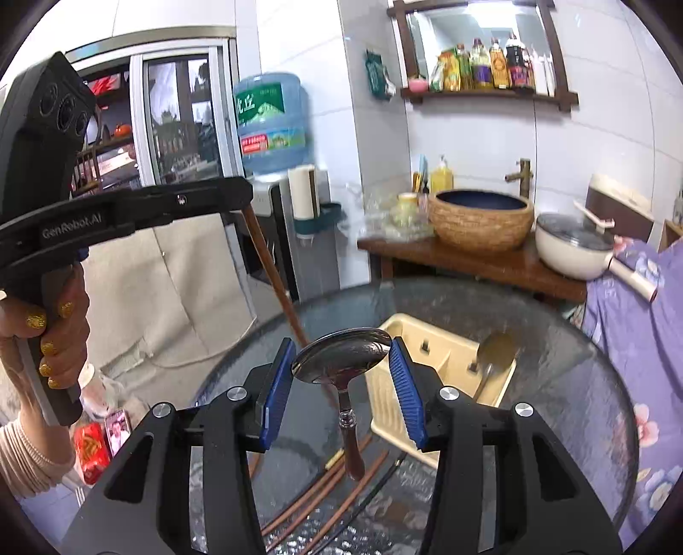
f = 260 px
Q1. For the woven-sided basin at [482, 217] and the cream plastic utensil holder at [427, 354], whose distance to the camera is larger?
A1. the woven-sided basin

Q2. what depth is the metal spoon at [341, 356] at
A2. 11.7 cm

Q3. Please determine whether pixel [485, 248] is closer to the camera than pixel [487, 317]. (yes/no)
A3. no

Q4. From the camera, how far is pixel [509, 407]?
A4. 29.2 cm

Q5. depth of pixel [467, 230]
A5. 69.2 cm

